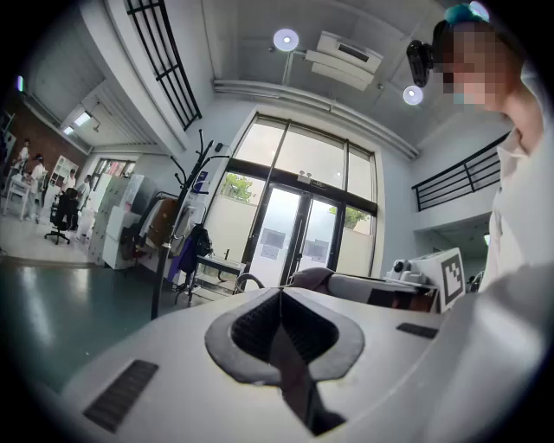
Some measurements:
<question>How much distance separates the camera from the spot at (344, 117)?</question>
<answer>2.61m</answer>
<question>Camera-wise, the hooks at pixel (202, 145) or the spot at (283, 174), which is closer?</question>
<answer>The hooks at pixel (202, 145)</answer>
<question>Does the spot at (166, 208) sit beyond the 4m mark from the camera?</question>
<answer>No</answer>
<question>The spot at (234, 189) is how far from the camera?</question>
<answer>2.51m</answer>
